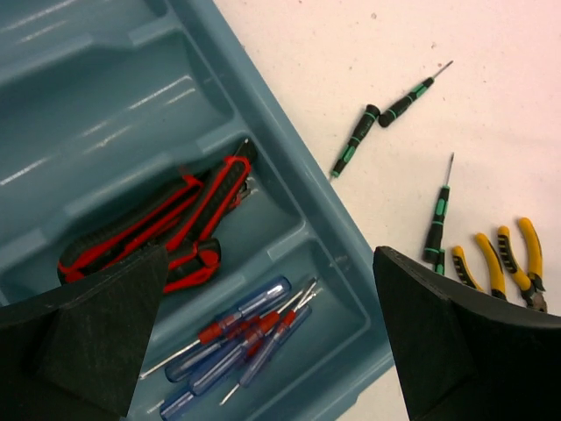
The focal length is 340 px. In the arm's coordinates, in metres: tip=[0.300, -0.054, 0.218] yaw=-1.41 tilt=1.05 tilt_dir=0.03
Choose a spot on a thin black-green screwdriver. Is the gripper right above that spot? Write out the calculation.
Thin black-green screwdriver: pixel (398, 109)
Where the gripper would land: (238, 260)
Offset right in the image: about 0.194 m
Offset up in the image: about 0.182 m
Image right, in the arm's axes = (cos(yaw), sin(yaw)) = (cos(-1.41), sin(-1.41)) = (0.160, -0.987)
Image up, in the arm's axes = (-sin(yaw), cos(yaw)) = (0.987, 0.160)
Move = offset right * image right + offset up * image up = 0.194 * (0.160, -0.987) + 0.182 * (0.987, 0.160) = (0.211, -0.162) m
New position = tip + move = (0.300, -0.054) + (0.211, -0.162) = (0.511, -0.216) m
Distance to move = sqrt(0.211^2 + (-0.162)^2) = 0.266 m
Lined up (within 0.02 m)? 0.266 >= 0.02, so no
